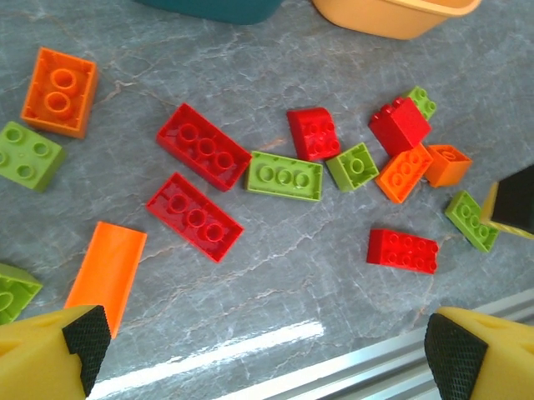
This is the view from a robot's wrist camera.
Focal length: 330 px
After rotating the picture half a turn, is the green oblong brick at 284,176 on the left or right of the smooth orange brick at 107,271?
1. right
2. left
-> 2.
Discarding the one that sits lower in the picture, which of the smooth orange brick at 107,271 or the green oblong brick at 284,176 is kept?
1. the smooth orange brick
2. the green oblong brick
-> 2.
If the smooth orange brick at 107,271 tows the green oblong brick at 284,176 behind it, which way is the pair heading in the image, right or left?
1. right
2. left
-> 2.
